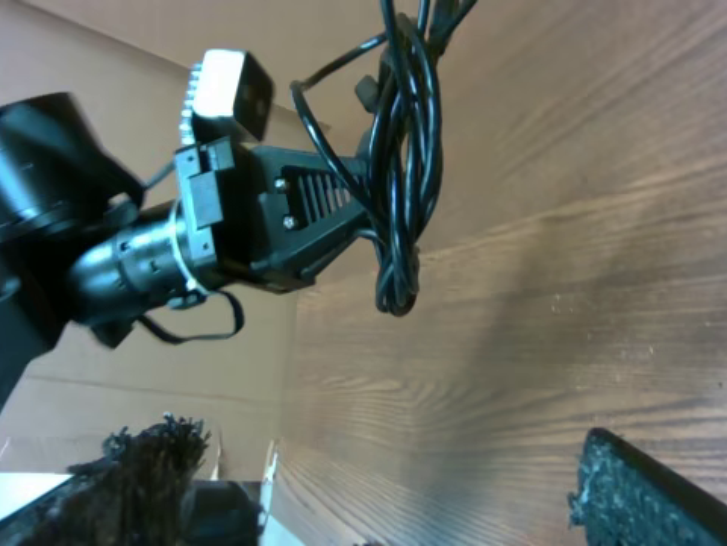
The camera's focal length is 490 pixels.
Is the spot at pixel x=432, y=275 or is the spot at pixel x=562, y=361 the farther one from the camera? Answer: The spot at pixel x=432, y=275
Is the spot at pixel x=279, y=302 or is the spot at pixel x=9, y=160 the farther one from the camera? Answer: The spot at pixel x=279, y=302
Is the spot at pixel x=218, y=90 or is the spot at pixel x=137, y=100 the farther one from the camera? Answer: The spot at pixel x=137, y=100
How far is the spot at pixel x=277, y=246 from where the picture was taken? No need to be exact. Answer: About 25 centimeters
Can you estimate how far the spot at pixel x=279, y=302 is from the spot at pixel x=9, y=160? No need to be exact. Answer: About 83 centimeters
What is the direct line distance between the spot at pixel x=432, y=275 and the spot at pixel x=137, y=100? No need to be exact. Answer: About 75 centimeters
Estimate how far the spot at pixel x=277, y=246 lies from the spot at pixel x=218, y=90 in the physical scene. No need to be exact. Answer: About 10 centimeters
